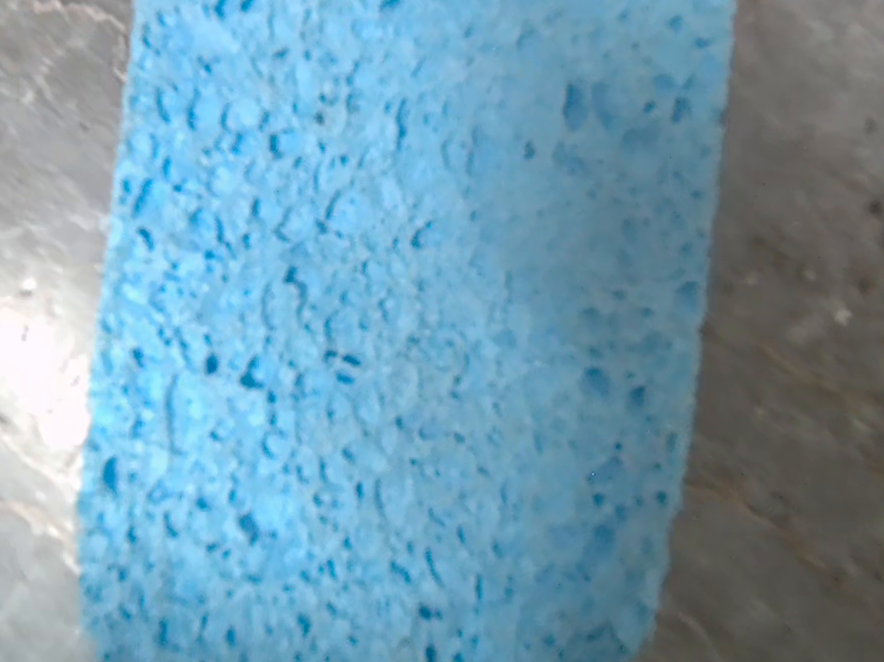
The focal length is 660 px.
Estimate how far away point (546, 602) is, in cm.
8.1
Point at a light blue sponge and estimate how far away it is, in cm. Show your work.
Location: (403, 229)
Opposite edges: (96, 350), (692, 415)
Size in the image = √((692 - 96)² + (415 - 350)²) = 600 px
Actual size ≈ 7.4 cm
Depth = focal length × actual size / size in the image = 660 × 7.4 / 600 = 8.1 cm
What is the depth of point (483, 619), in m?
0.08
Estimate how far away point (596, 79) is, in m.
0.08
